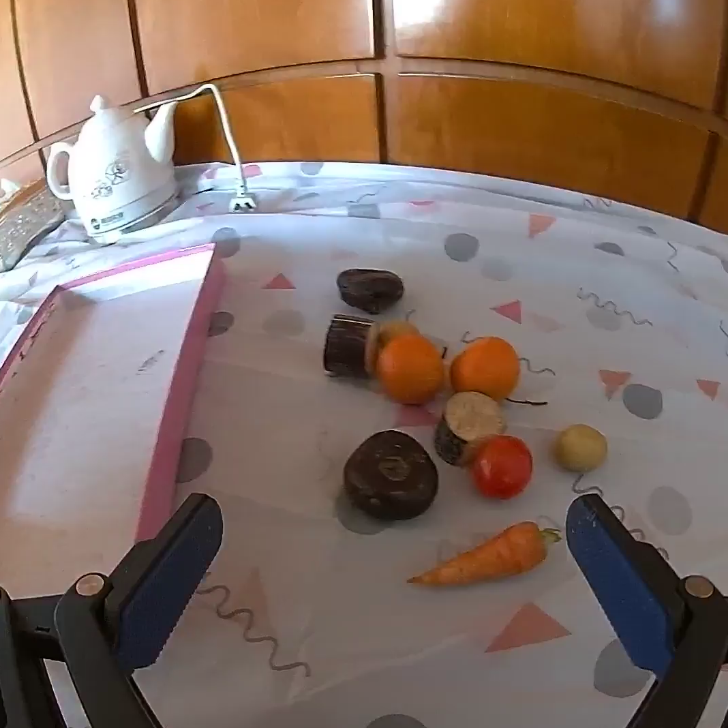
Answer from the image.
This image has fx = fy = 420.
Coming at the dark round fruit at 388,475 from the same side as the red tomato at 498,469: is that the left or right in the camera image? Right.
Scanning the photo from the right edge inward, does the carrot show up earlier than the dark round fruit at 388,475? Yes.
If one arm comes in from the left edge of the photo and another from the right, which arm is farther from the carrot, right or left? Left.
On which side should I place a label so it sits over the small yellow fruit at 578,448, right or left? Right.
